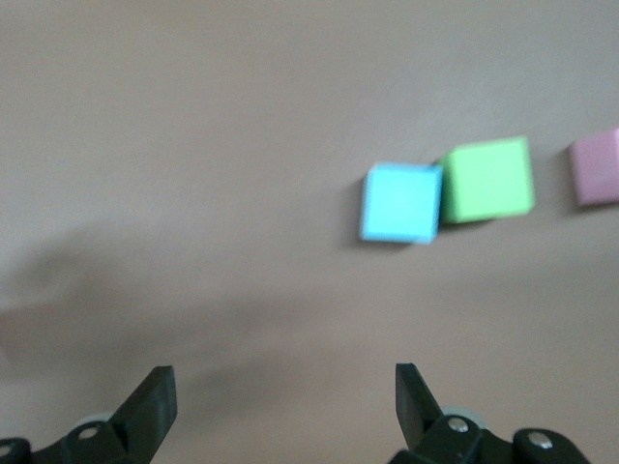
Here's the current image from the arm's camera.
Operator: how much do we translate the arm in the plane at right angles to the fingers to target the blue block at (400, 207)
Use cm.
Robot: 8.7 centimeters right, then 6.4 centimeters up.
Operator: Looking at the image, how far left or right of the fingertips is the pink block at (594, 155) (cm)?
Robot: 26.8 centimeters right.
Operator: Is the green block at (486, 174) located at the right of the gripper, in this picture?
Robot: Yep.
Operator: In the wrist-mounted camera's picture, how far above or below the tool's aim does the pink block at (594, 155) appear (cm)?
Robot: 11.0 centimeters up.
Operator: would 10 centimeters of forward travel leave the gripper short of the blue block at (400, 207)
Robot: Yep.
